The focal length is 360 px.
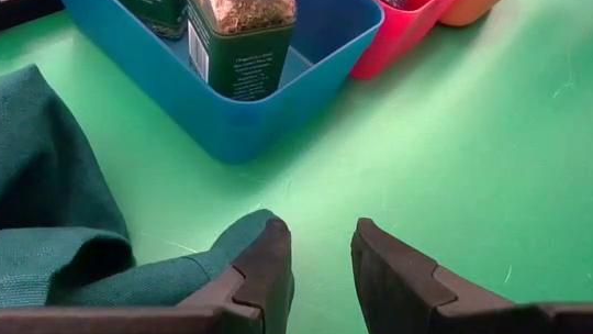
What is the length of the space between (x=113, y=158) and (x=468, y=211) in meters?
0.228

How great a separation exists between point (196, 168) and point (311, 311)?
4.14 inches

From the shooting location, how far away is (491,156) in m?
0.271

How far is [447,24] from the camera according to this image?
350mm

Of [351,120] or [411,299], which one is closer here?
[411,299]

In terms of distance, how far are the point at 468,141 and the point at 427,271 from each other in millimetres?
233

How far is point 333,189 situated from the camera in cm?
22.6

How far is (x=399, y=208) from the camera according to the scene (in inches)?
9.03

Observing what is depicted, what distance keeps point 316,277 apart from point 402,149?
115mm

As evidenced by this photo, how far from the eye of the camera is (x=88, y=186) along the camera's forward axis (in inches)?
6.73

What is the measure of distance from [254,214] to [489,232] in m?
0.155

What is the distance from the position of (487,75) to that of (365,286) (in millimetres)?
299

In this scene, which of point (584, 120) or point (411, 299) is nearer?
point (411, 299)

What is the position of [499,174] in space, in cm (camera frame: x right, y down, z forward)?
(14.8, 0.5, 26.3)

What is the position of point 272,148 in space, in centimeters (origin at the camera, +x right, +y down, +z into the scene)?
(-1.6, -1.2, 23.2)

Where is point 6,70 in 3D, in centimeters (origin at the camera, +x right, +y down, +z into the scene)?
(-18.3, -6.1, 21.8)

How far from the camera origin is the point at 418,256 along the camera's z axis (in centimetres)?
7.8

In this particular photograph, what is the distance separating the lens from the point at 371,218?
0.727ft

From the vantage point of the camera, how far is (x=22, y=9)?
0.232 meters

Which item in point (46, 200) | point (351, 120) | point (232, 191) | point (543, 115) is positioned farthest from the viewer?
point (543, 115)

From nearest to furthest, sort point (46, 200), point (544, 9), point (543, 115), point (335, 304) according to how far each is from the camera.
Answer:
1. point (46, 200)
2. point (335, 304)
3. point (543, 115)
4. point (544, 9)

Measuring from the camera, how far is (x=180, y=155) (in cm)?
21.6
